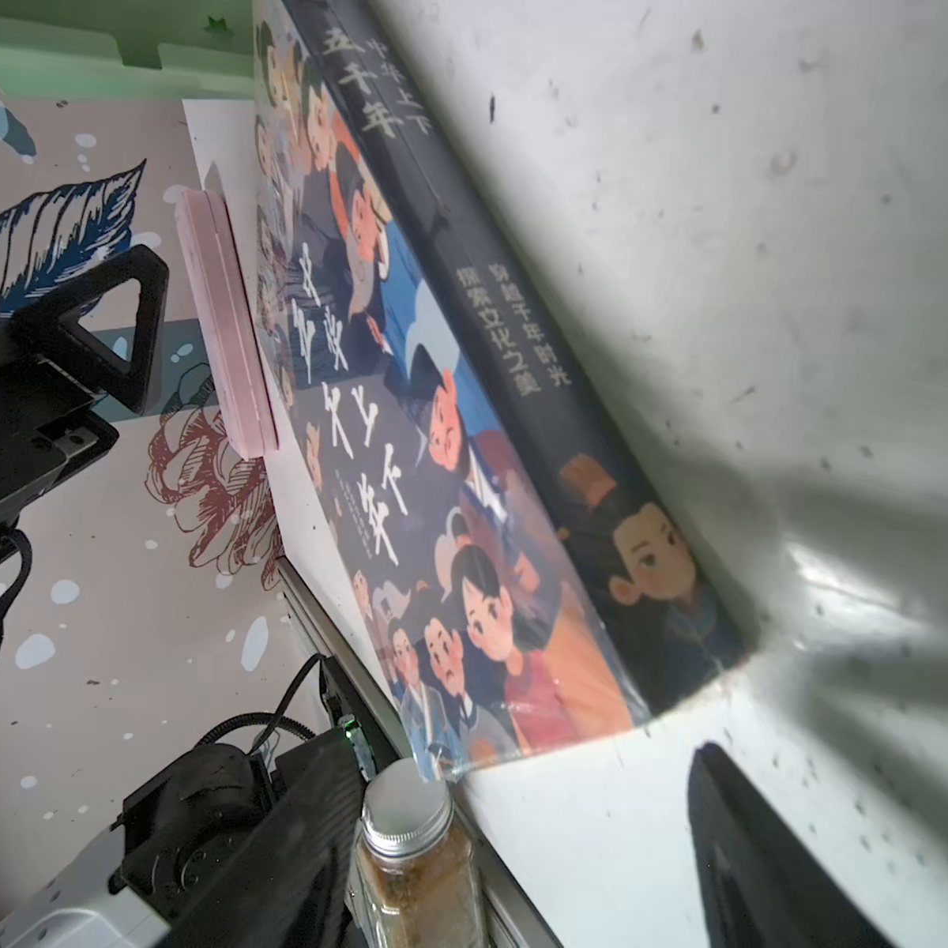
Moving your eyes downward from the top of the picture, which do you hit first: the spice bottle @ (412, 851) or the cartoon book @ (544, 614)?

The cartoon book

First claim: the cartoon book @ (544, 614) is not nearer the camera than the spice bottle @ (412, 851). Second claim: the spice bottle @ (412, 851) is not nearer the camera than the cartoon book @ (544, 614). Which is accurate, the second claim or the first claim?

The second claim

